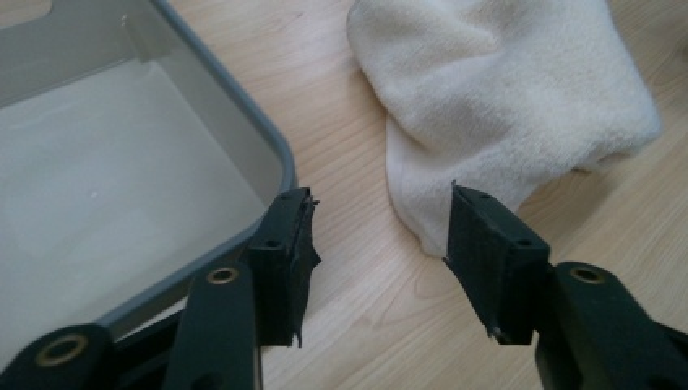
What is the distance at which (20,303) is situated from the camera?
199mm

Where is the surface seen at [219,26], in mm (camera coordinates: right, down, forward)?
(-120, -164, 342)

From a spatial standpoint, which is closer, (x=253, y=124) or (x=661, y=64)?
(x=253, y=124)

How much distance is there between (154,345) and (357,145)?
22.1 cm

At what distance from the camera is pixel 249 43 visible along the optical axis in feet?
1.08

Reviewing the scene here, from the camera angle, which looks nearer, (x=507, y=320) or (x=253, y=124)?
(x=507, y=320)

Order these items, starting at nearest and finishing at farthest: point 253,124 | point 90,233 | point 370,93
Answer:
point 253,124 → point 90,233 → point 370,93

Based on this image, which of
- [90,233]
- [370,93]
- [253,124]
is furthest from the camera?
[370,93]

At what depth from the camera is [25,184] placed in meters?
0.24

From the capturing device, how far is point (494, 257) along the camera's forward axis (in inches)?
3.02

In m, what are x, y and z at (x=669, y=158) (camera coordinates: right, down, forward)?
(0.261, -0.029, 0.278)

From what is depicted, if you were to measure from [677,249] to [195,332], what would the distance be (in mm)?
310

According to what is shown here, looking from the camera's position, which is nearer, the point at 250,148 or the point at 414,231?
the point at 250,148

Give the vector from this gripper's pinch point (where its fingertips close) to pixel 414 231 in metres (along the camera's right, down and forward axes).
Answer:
(0.037, 0.018, 0.119)

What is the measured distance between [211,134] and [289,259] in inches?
8.57

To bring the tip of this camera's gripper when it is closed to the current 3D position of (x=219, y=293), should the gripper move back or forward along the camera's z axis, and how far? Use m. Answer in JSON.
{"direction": "back", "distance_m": 0.049}

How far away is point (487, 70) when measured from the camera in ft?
0.69

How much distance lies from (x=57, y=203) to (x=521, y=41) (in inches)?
12.36

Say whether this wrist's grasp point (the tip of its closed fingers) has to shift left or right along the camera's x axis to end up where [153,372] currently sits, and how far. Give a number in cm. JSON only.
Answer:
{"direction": "left", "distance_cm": 4.4}

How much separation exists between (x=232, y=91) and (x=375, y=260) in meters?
0.13

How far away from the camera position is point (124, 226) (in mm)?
226

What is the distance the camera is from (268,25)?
0.35 metres

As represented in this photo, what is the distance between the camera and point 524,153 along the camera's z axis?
0.596ft

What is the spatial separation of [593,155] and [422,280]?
0.12 meters

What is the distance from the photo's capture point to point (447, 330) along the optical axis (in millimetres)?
202

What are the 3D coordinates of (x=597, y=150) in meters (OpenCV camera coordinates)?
(0.134, -0.023, 0.183)

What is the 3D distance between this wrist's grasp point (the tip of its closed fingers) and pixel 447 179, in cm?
10.9
